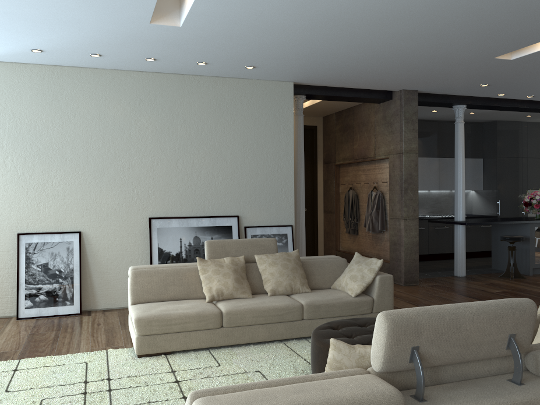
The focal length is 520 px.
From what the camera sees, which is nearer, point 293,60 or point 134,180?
point 293,60

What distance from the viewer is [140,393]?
3.70m

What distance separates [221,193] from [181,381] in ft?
11.0

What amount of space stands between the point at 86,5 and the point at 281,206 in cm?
376

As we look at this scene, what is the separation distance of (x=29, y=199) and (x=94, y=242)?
908mm

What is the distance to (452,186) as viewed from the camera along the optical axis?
11336 mm

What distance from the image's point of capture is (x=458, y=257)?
28.6 feet

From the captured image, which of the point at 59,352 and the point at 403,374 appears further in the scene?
the point at 59,352

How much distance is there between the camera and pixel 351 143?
30.9 ft

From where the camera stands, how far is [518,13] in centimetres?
451

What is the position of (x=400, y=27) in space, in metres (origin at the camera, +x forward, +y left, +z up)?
(4.87, -1.24, 1.66)

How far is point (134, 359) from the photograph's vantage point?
4.45 meters

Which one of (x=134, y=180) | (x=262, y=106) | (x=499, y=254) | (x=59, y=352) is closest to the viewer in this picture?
(x=59, y=352)

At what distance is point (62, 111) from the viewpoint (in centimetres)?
629

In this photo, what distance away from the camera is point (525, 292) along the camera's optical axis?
7.27 metres

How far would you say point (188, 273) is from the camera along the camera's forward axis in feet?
17.1

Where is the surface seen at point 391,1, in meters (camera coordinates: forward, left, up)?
(4.22, -1.00, 1.65)

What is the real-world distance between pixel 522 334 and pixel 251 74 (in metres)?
5.21

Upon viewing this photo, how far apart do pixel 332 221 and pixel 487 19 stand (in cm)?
597

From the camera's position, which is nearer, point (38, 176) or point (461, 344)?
point (461, 344)

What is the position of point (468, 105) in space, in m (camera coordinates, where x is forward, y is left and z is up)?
(8.71, -3.36, 1.64)

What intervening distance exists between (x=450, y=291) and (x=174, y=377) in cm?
475

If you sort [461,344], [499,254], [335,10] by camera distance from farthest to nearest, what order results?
[499,254] → [335,10] → [461,344]
